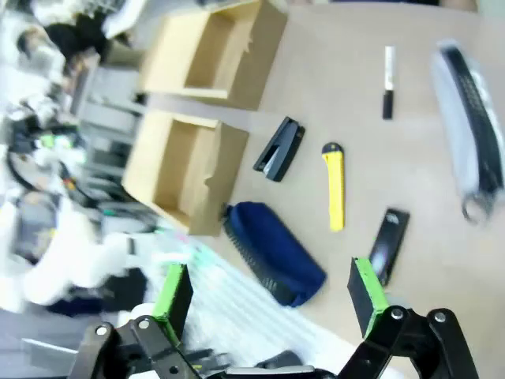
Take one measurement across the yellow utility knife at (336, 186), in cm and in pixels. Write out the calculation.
Actual size ≈ 14.3 cm
Opposite edges: (331, 142), (341, 229)
Apparent size = √((341 − 331)² + (229 − 142)²) = 88 px
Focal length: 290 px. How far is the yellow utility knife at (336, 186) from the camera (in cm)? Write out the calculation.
Distance from the camera = focal length × actual size / apparent size = 290 × 14.3 / 88 = 47.1 cm
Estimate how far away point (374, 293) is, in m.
0.103
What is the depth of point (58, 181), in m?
2.349
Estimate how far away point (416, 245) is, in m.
0.364
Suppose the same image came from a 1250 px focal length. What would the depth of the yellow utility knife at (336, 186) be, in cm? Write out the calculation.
Distance from the camera = focal length × actual size / apparent size = 1250 × 14.3 / 88 = 203.1 cm
